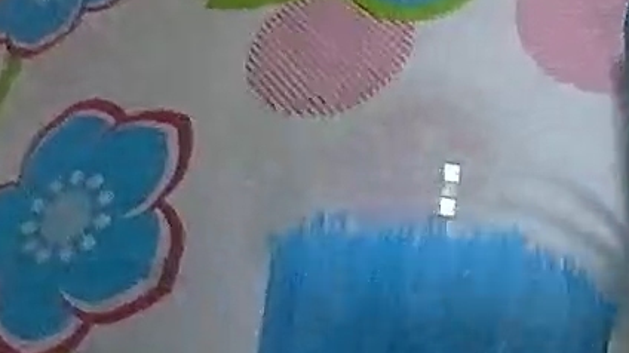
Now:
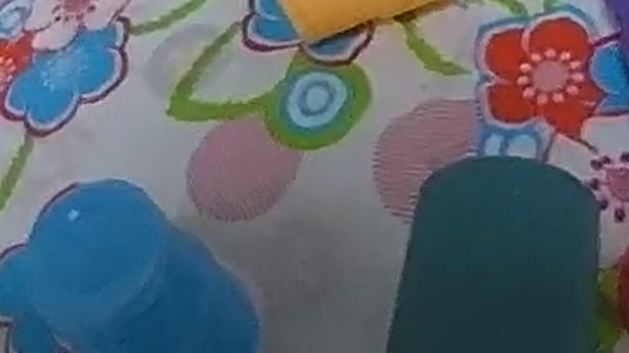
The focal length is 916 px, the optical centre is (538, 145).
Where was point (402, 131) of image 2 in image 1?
out of view
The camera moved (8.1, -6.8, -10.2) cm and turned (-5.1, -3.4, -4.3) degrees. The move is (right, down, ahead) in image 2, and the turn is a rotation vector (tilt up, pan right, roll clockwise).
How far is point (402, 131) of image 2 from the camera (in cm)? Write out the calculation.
Match in image 1: out of view, so can't triangulate
Depth by eye ≈ 38.5 cm
